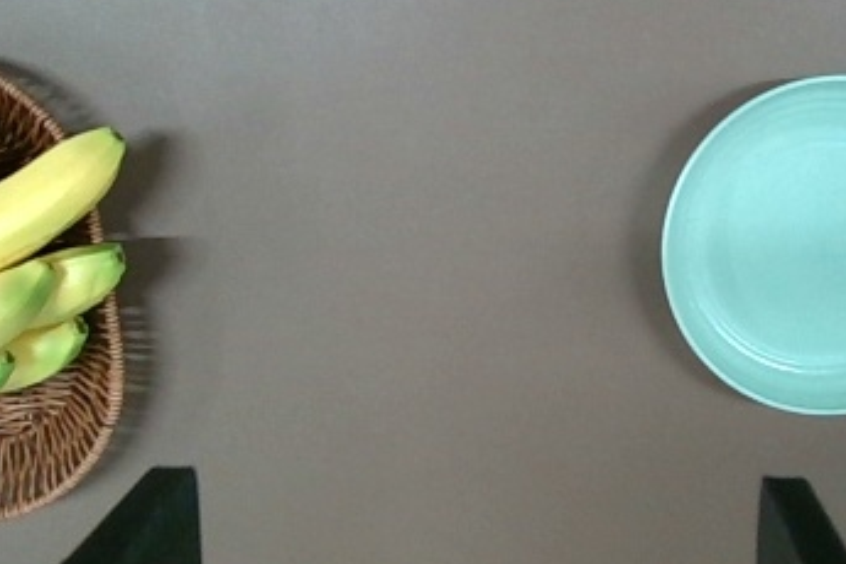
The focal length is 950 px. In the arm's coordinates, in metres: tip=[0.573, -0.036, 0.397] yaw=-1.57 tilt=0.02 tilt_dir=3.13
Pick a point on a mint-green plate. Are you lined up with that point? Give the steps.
Mint-green plate: at (834, 226)
Going straight down, the gripper lands at: (523, 205)
Offset right in the picture ≈ 0.183 m
Offset up in the picture ≈ -0.015 m
Picture right, in the arm's axes = (cos(yaw), sin(yaw)) = (cos(-1.57), sin(-1.57)) = (0.001, -1.000)
Picture up, in the arm's axes = (-sin(yaw), cos(yaw)) = (1.000, 0.001)
Move = offset right × picture right + offset up × picture up = 0.183 × (0.001, -1.000) + (-0.015) × (1.000, 0.001) = (-0.015, -0.183) m
New position = tip + move = (0.573, -0.036) + (-0.015, -0.183) = (0.558, -0.219) m
Distance to move = √((-0.015)² + (-0.183)²) = 0.184 m
Lined up (within 0.02 m)? 0.184 ≥ 0.02, so no
